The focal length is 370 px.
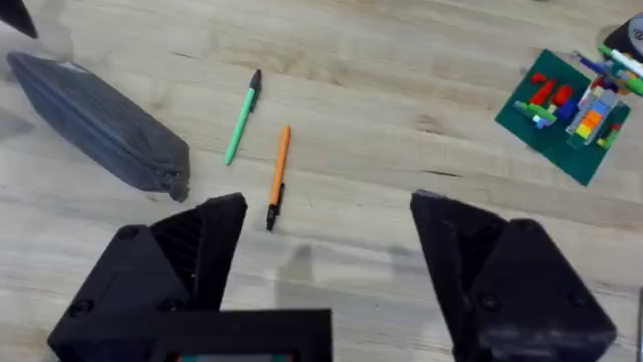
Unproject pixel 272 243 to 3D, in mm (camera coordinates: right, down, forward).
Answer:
(-68, 87, 471)

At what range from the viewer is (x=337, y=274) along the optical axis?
46.8 cm

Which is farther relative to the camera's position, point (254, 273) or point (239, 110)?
point (239, 110)

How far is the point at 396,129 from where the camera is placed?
0.526m

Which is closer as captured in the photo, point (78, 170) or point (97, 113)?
point (97, 113)

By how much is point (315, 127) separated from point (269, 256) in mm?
187

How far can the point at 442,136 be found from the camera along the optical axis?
53.0 cm

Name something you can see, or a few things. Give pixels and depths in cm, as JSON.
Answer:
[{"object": "bag", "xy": [100, 120], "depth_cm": 39.8}]

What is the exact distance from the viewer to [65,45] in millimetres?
515

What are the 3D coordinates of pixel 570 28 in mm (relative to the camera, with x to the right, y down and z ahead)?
(401, -241, 603)

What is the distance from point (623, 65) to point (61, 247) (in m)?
0.737

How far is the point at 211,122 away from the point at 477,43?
42.4 cm

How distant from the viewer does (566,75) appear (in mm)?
572

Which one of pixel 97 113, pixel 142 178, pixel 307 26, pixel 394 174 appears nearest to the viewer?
pixel 97 113

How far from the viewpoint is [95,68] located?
1.674 feet

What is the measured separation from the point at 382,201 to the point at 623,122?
40.3 cm

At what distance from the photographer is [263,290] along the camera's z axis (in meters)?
0.455

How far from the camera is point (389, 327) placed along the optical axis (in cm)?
45.6
